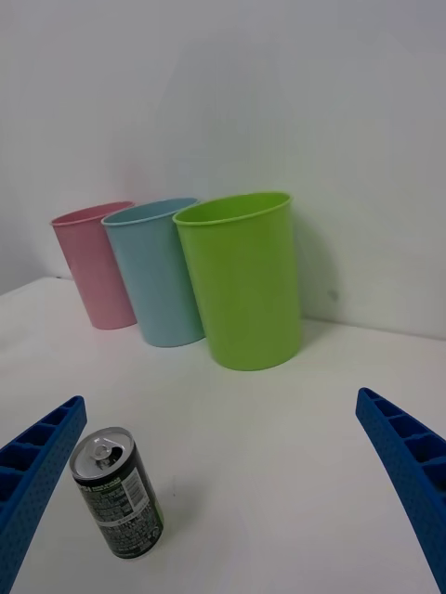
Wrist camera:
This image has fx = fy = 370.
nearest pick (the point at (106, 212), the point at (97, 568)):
the point at (97, 568)
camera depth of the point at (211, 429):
17.2 inches
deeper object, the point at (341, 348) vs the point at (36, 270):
the point at (36, 270)
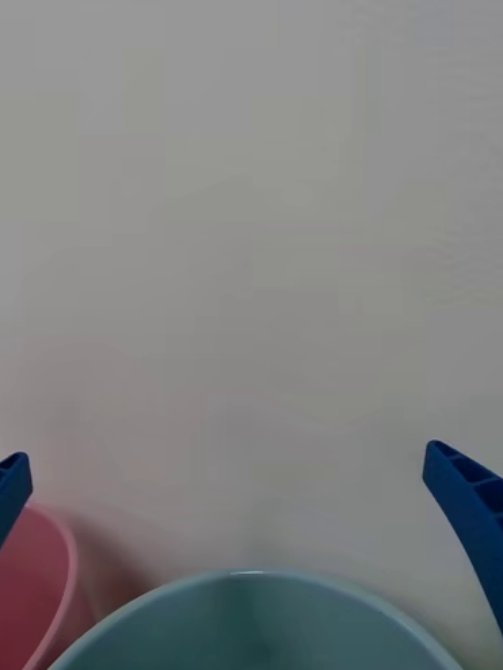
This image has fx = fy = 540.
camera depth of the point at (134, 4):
6.9 inches
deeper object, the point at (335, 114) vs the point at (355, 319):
the point at (355, 319)
